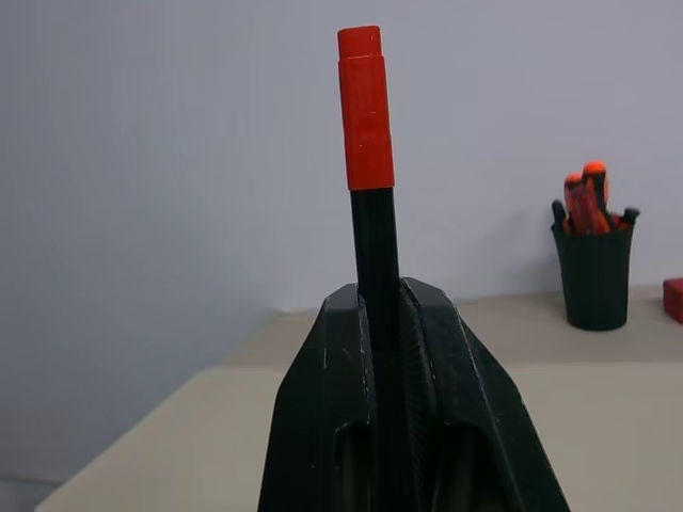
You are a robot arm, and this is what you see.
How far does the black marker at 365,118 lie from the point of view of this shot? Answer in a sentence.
The scene depth at the black marker at 365,118 is 9.2 cm.

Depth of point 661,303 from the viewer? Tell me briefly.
The camera is separated from point 661,303 by 49.6 cm.

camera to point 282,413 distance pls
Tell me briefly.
Along the camera's viewing axis, point 282,413 is 6.2 cm out.

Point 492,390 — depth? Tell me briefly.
From the lens, point 492,390 is about 6.3 cm away.

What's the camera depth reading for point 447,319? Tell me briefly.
Point 447,319 appears at a camera distance of 7.6 cm.

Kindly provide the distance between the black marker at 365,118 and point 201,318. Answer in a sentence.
The distance of the black marker at 365,118 from point 201,318 is about 77.6 cm.

